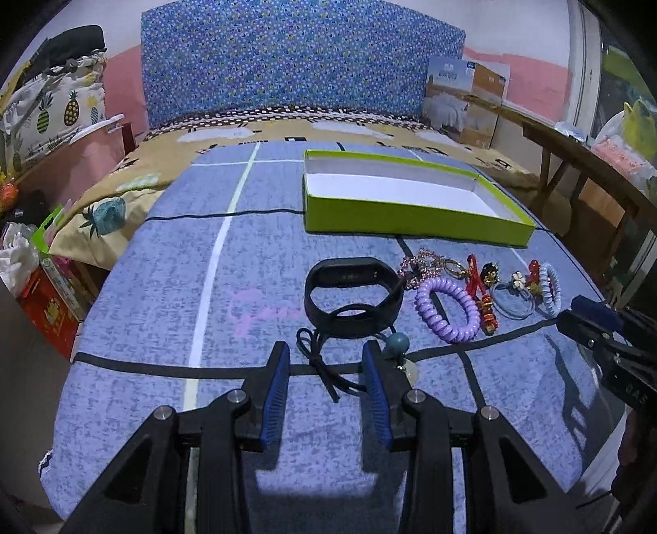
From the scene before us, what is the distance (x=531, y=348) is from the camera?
139 millimetres

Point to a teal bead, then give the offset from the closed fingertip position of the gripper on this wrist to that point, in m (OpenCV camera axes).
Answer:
[398, 342], offset (0.040, -0.002, 0.000)

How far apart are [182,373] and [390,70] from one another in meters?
1.697

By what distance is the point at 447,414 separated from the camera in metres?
0.065

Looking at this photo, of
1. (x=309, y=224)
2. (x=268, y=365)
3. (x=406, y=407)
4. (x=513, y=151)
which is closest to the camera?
(x=406, y=407)

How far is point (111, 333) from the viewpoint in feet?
0.395

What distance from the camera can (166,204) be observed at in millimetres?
240

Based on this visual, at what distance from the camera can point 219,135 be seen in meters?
0.759

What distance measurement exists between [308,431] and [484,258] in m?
0.223

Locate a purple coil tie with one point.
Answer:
(445, 308)

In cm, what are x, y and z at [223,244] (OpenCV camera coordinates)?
(-8.3, -3.1, 19.5)

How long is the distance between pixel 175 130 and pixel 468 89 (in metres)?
1.474

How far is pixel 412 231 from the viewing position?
0.223 meters

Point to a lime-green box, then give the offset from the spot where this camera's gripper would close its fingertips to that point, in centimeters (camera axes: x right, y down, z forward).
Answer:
(410, 222), offset (7.7, -8.9, 8.4)

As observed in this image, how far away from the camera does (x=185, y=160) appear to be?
1.760 feet

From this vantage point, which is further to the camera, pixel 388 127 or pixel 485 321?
pixel 388 127

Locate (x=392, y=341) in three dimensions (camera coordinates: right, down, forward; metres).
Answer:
(0.037, 0.032, 0.131)

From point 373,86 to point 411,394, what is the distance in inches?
64.33

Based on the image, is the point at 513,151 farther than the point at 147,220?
Yes

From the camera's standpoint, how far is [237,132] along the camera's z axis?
2.579ft

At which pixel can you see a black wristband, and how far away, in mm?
[352, 296], 167 mm
